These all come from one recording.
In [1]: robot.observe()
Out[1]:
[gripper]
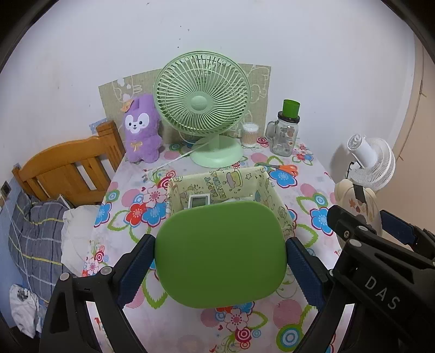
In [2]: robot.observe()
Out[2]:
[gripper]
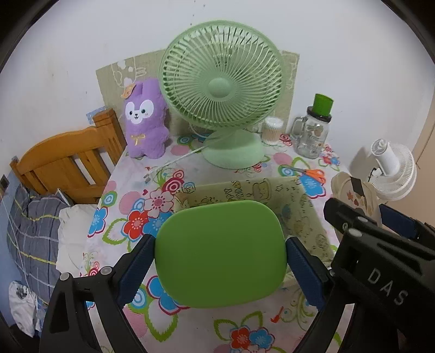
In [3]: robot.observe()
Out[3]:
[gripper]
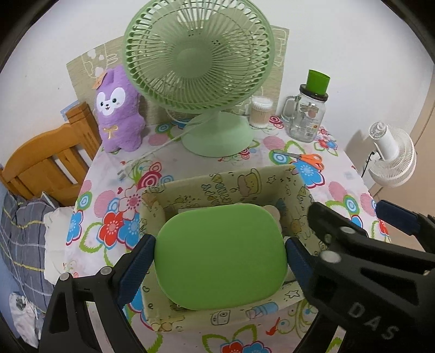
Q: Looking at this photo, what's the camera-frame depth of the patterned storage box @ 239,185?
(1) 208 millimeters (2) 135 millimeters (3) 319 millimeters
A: (1) 208 millimeters
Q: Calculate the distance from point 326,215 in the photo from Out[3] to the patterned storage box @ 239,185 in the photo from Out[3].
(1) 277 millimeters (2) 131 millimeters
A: (2) 131 millimeters
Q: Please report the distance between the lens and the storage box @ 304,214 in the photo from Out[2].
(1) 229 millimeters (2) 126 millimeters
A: (1) 229 millimeters
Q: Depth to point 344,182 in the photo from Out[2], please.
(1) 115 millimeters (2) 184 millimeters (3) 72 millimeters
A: (1) 115 millimeters
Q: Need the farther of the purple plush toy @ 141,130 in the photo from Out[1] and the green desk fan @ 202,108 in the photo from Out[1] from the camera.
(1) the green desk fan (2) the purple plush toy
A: (2) the purple plush toy
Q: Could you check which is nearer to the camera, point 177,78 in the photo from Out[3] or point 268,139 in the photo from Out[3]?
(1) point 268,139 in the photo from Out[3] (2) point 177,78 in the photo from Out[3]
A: (2) point 177,78 in the photo from Out[3]
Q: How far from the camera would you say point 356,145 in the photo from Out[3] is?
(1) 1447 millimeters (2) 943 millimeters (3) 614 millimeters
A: (3) 614 millimeters
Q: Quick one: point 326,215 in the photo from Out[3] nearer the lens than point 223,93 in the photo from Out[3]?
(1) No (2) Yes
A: (2) Yes
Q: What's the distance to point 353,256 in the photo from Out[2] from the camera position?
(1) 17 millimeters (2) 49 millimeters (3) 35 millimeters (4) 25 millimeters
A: (2) 49 millimeters
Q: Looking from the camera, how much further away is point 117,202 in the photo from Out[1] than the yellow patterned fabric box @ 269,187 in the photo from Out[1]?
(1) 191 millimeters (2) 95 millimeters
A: (2) 95 millimeters
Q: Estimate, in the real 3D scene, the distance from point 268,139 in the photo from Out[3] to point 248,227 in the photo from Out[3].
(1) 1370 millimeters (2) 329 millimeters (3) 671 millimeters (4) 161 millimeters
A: (2) 329 millimeters
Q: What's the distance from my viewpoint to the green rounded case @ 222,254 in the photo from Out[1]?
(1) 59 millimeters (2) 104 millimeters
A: (2) 104 millimeters
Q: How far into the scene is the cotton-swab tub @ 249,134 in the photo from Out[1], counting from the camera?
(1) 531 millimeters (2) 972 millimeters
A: (1) 531 millimeters
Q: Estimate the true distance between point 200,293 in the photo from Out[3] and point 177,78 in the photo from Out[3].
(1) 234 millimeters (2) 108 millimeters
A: (1) 234 millimeters
